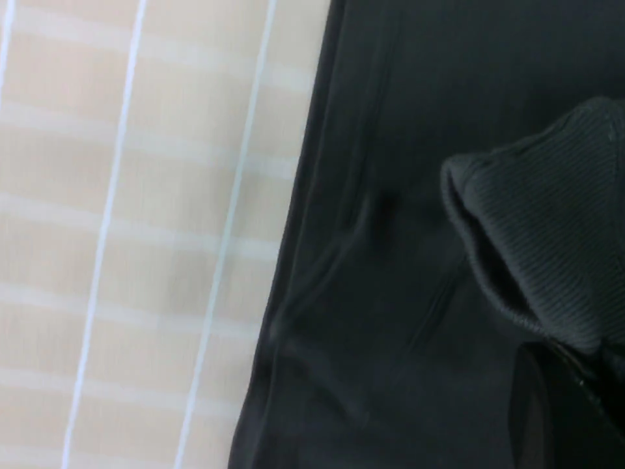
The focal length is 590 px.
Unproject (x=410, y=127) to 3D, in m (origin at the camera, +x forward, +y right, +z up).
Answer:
(0.241, 0.040, 0.044)

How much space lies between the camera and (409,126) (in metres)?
0.241

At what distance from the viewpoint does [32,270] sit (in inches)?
9.54

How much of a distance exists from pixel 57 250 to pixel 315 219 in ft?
0.339

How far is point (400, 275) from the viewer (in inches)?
10.12

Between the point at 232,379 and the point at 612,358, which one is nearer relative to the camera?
the point at 612,358

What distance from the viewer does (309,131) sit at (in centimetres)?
23.8

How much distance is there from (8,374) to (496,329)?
211 mm

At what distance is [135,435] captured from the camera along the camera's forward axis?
0.262 metres

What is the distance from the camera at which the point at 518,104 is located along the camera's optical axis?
241 millimetres

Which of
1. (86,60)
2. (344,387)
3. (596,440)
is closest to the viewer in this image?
(596,440)

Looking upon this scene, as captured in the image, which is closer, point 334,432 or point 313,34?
point 313,34

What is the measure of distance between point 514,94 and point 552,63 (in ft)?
0.065

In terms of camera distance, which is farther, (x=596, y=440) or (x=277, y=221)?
(x=277, y=221)

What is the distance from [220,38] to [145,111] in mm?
40

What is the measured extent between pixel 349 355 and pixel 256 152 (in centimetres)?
9.9

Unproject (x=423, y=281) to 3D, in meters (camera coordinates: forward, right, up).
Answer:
(0.259, 0.049, -0.021)

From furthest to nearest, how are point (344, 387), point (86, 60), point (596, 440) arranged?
point (344, 387) > point (86, 60) > point (596, 440)

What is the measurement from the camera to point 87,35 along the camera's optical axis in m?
0.226

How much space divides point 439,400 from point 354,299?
66mm

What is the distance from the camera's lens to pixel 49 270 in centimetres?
24.3

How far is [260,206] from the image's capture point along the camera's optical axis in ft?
0.802

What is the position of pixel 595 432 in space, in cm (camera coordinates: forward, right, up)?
(8.4, 4.1, -2.9)
